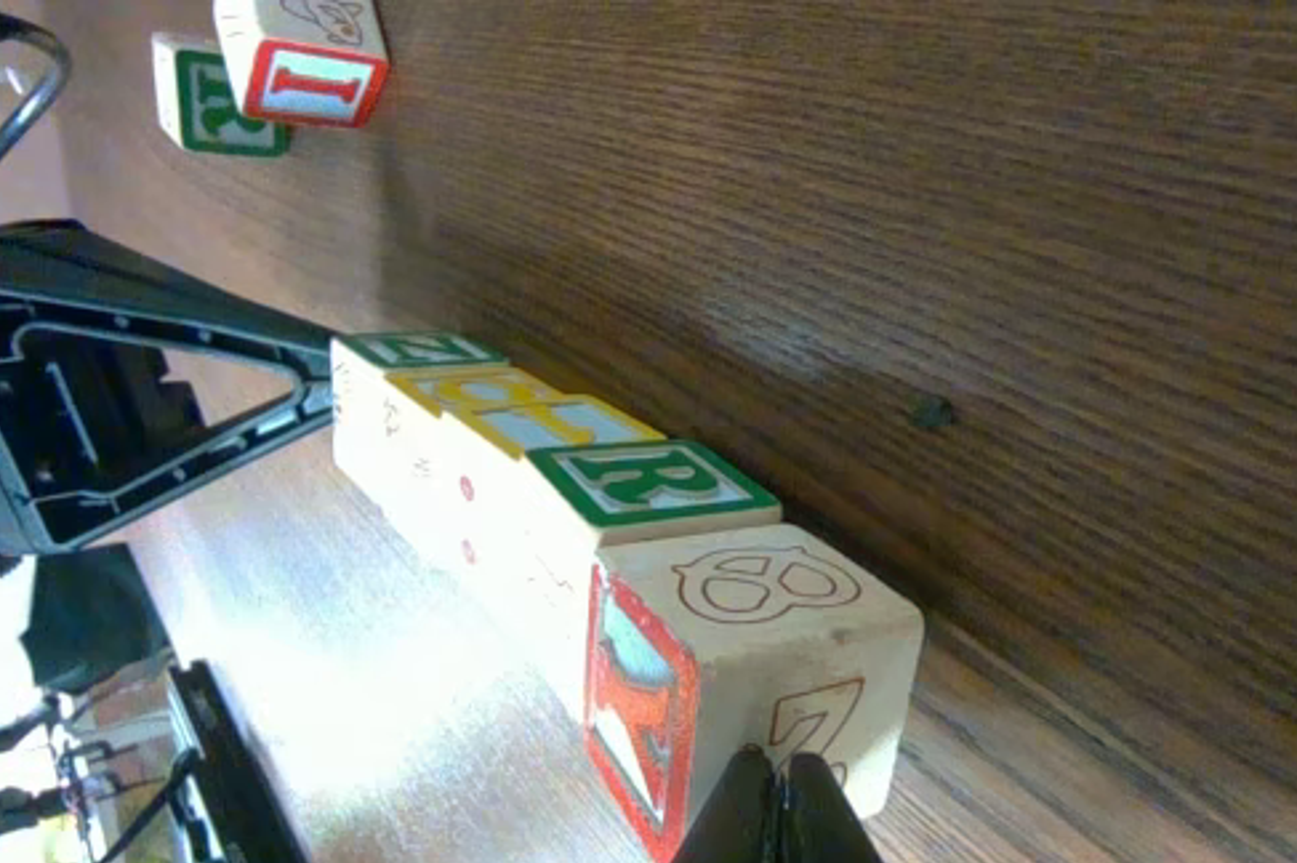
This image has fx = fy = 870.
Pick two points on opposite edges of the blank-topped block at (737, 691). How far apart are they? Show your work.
Actual span ≈ 4.3 cm
Edges: (585, 711), (915, 669)
Span in pixels = √((915 - 585)² + (711 - 669)²) = 333 px
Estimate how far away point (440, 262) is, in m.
0.213
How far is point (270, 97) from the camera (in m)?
0.213
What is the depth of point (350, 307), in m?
0.266
